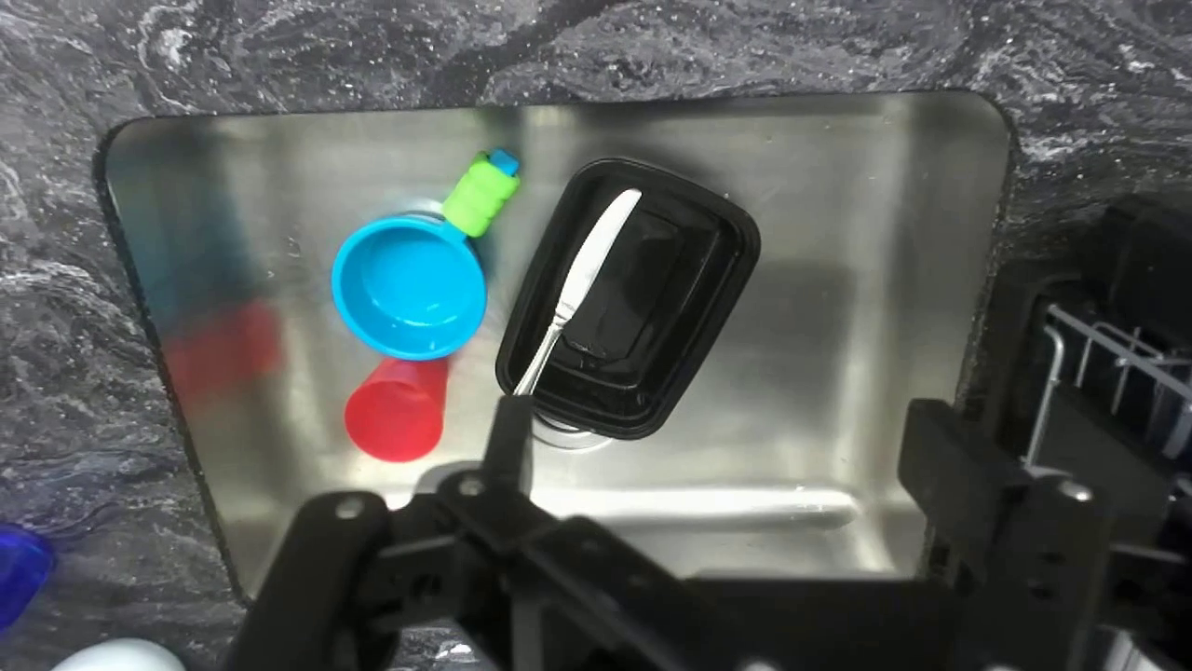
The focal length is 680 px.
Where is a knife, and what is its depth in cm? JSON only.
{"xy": [588, 269], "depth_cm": 55.1}
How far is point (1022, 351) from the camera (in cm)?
38.5
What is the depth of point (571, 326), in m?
0.585
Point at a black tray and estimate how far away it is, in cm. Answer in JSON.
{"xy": [643, 308], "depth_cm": 57.8}
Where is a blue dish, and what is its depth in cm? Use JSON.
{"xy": [409, 285], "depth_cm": 56.0}
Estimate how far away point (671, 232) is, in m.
0.545
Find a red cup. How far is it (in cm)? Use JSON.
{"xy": [396, 410], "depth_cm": 55.4}
